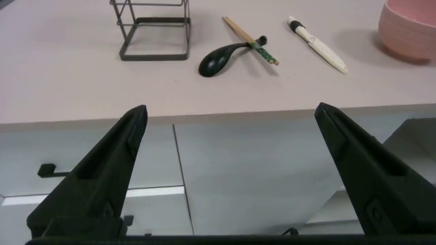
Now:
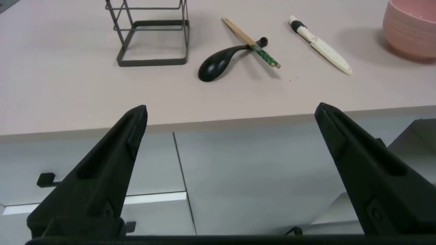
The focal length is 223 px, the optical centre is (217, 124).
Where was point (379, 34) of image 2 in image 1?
[374, 36]
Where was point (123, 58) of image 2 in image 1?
[126, 53]
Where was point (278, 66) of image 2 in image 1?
[276, 63]
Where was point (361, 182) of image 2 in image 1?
on the gripper
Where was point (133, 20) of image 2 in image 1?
[136, 17]
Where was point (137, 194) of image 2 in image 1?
[136, 188]
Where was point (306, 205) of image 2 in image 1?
[301, 202]
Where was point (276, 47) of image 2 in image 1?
[275, 46]
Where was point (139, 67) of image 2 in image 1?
[141, 61]
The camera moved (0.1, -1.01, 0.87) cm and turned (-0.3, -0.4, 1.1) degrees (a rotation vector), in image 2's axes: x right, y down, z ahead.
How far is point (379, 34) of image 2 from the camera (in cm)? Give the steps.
In image 1: (374, 36)
Lens distortion: small
With the camera's turn undone = (374, 36) rotated by (0.3, 0.4, -1.1) degrees = (375, 31)
Parallax in x = 375 − 379 = -4 px, too small to triangulate
Depth ≈ 46.1 cm
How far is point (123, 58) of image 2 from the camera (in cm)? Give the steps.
In image 1: (126, 53)
Lens distortion: small
With the camera's turn undone = (126, 53) rotated by (0.3, 0.4, -1.1) degrees = (126, 54)
Parallax in y = 54 − 58 = -4 px, too small to triangulate
Depth ≈ 37.6 cm
